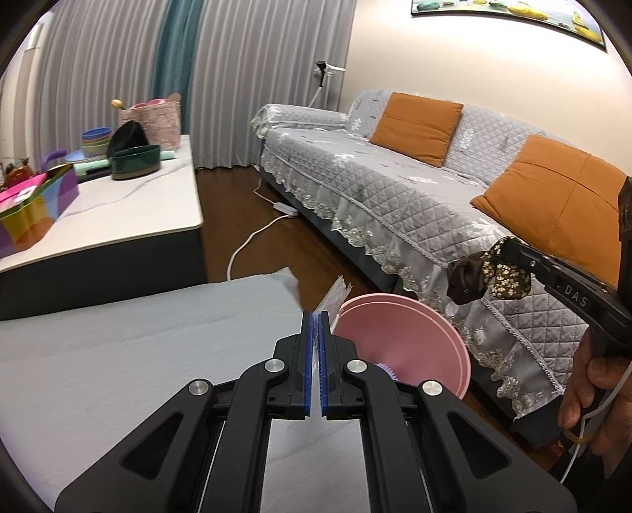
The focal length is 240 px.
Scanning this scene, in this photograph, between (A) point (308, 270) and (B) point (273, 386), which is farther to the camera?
(A) point (308, 270)

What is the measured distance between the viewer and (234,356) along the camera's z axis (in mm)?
252

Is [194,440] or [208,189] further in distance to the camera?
[208,189]

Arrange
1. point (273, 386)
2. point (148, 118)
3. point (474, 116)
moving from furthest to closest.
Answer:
point (474, 116)
point (148, 118)
point (273, 386)

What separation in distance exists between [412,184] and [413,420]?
2.180ft

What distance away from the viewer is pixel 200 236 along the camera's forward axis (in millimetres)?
303

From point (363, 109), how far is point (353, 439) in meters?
1.944

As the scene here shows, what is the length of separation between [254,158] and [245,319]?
2.083m

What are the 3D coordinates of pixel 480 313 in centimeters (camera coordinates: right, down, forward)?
(38.7, 13.3, 46.8)

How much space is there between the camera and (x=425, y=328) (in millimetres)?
424

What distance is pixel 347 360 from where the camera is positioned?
88 millimetres

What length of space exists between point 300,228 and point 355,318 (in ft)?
2.709

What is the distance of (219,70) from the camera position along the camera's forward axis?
1441mm

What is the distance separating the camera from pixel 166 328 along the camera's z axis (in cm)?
25.9

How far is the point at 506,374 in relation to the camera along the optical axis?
1.316 ft

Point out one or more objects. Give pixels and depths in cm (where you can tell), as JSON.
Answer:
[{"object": "grey-covered table", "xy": [118, 375]}, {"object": "cloth", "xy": [485, 272], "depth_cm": 18.1}, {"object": "white cable", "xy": [285, 209]}, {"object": "pink trash bin", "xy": [411, 347], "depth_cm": 45.1}, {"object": "grey sofa", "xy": [414, 197], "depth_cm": 60.8}, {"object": "clear plastic wrapper", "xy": [331, 300]}]

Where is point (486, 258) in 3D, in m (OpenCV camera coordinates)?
(0.156, 0.001, 0.185)

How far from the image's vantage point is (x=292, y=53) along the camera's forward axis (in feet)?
5.285
